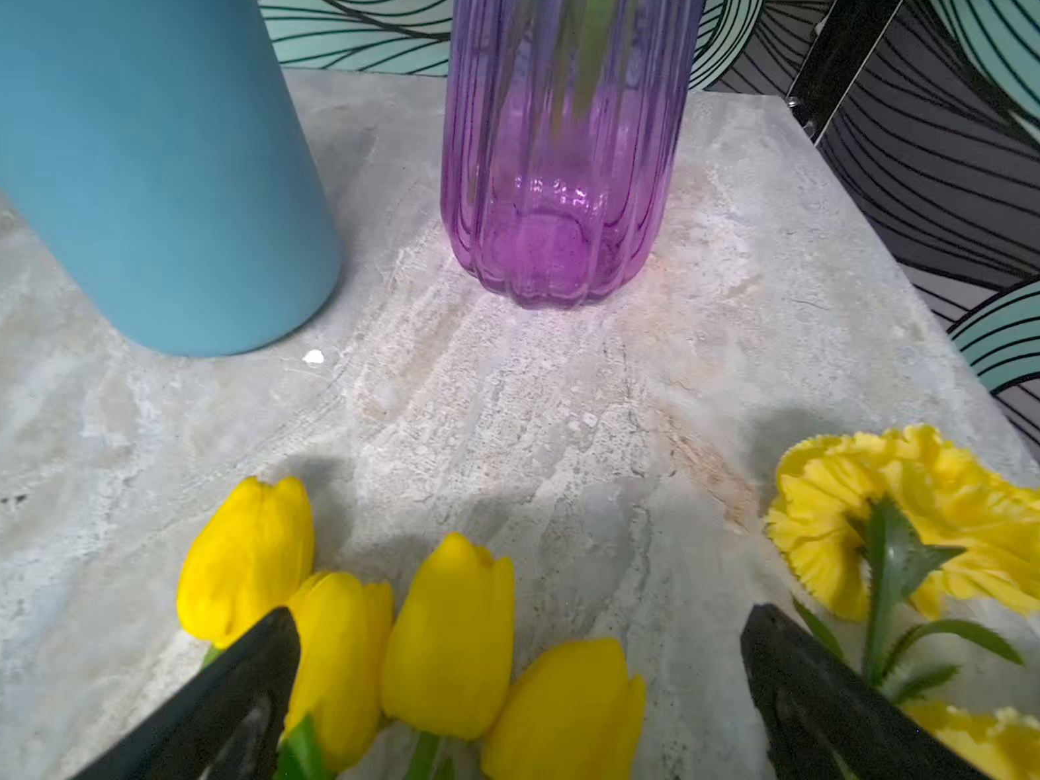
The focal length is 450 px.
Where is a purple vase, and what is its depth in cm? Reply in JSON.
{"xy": [569, 70], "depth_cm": 15.4}
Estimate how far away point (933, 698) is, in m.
0.138
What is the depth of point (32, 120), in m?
0.124
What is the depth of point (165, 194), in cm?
14.3
